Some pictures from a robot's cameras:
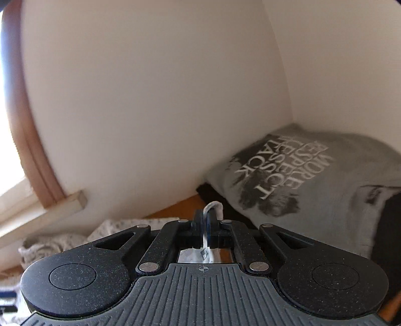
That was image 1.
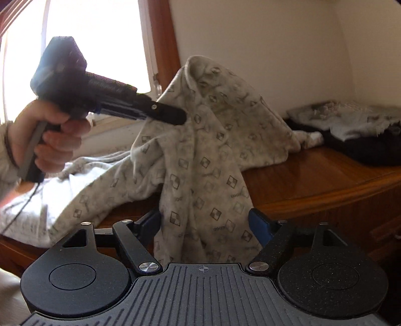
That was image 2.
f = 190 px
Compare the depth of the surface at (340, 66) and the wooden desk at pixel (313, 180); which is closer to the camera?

the wooden desk at pixel (313, 180)

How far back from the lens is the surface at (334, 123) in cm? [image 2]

28.1 centimeters

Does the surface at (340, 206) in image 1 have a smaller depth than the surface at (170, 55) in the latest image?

yes

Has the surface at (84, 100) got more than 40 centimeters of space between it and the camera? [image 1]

no

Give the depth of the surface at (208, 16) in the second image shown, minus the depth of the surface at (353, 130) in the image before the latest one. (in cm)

11.2 centimeters

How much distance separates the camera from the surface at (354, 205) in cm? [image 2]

14.3 centimeters

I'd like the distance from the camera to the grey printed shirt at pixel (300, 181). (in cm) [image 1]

26.8 centimeters

